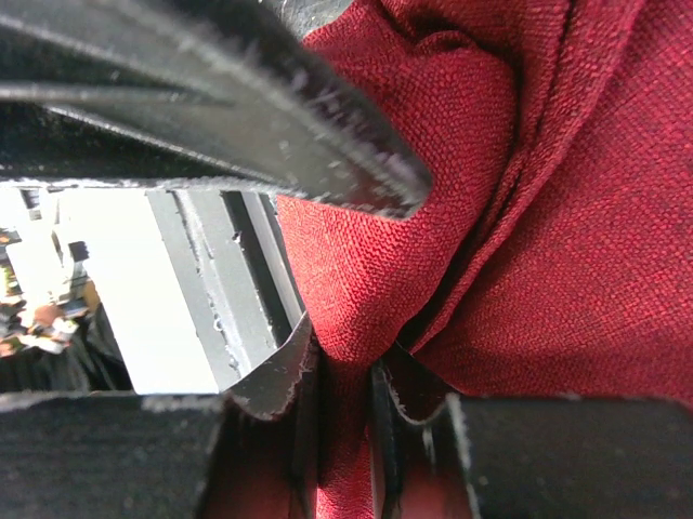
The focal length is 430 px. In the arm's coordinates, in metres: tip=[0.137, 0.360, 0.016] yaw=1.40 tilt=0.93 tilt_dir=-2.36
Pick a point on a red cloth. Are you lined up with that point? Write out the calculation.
Red cloth: pixel (537, 278)
Spot straight below the gripper: (358, 313)
Offset right in the image ~ 0.064 m
Offset up in the image ~ 0.036 m
Image right, in the arm's axes = (cos(yaw), sin(yaw)) = (cos(1.40), sin(1.40)) = (0.170, 0.985)
Image up, in the arm's axes = (-sin(yaw), cos(yaw)) = (-0.985, 0.170)
Move = offset right * image right + offset up * image up = 0.064 * (0.170, 0.985) + 0.036 * (-0.985, 0.170) = (-0.025, 0.069) m
Target = tip + move = (0.137, 0.360) + (-0.025, 0.069) = (0.112, 0.429) m
Distance to move = sqrt((-0.025)**2 + 0.069**2) = 0.073 m
Lined up (within 0.02 m)? 0.073 >= 0.02, so no
